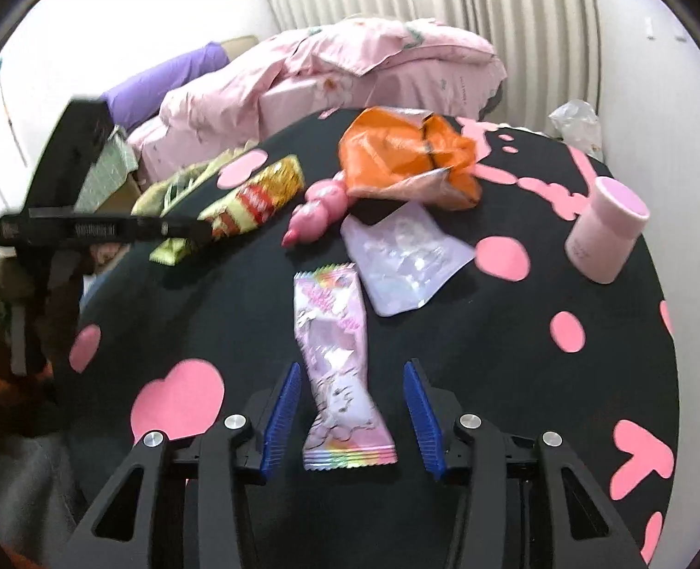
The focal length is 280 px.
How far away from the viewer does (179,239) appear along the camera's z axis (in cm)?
18.0

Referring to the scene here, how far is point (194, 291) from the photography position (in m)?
0.192

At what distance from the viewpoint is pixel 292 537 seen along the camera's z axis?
8.7 centimetres

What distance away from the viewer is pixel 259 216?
22.3cm

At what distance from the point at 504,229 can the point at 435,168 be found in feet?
0.235

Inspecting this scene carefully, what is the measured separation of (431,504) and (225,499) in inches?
3.65

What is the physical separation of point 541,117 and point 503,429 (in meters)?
2.228

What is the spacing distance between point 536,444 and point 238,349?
153mm

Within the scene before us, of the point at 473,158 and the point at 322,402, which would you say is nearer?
the point at 322,402

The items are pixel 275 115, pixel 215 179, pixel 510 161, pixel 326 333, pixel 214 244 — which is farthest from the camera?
pixel 275 115

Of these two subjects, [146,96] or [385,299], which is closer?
[385,299]

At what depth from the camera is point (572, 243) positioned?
0.552 ft

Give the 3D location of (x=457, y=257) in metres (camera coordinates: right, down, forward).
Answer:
(0.066, -0.017, 0.166)

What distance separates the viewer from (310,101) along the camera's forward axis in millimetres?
521

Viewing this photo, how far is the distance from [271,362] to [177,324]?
8.4 centimetres

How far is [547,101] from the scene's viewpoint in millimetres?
1308

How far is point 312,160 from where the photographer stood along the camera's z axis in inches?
12.09

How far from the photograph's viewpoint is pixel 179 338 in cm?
16.5

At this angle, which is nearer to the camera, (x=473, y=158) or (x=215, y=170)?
(x=473, y=158)

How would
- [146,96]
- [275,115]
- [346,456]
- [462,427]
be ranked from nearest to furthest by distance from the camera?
[462,427], [346,456], [275,115], [146,96]

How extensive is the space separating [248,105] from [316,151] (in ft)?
1.435

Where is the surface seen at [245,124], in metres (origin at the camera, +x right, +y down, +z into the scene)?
(-0.267, -0.412, 0.614)

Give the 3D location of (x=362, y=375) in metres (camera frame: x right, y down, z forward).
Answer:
(0.006, 0.040, 0.122)
